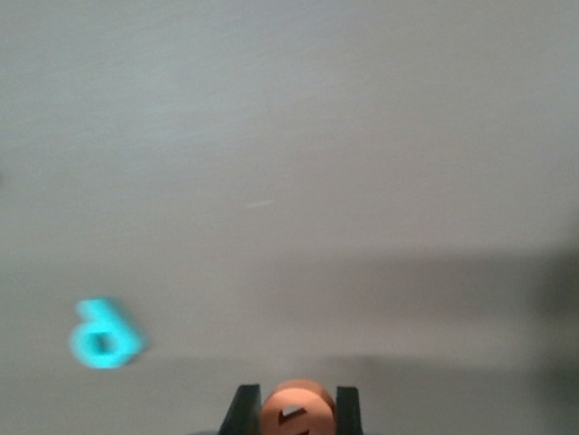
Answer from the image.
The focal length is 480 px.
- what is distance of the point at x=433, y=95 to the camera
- Its depth is about 0.208 m.
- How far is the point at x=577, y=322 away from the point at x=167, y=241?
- About 0.194 m apart.
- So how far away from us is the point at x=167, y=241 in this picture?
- The depth is 0.228 m.
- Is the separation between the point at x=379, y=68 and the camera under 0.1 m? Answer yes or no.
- No.
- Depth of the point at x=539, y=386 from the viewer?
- 0.210 m, roughly.
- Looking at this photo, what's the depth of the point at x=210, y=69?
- 0.220 m or so.
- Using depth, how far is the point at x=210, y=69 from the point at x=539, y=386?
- Around 0.211 m, point to point.
